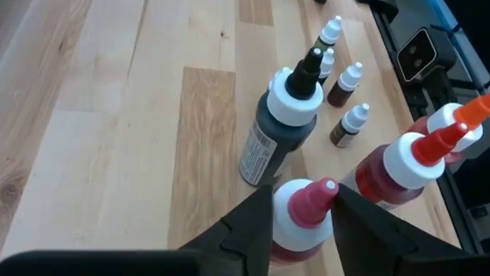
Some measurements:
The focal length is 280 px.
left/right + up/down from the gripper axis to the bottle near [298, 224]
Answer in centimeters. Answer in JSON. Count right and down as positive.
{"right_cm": -0.2, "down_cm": 0.9}
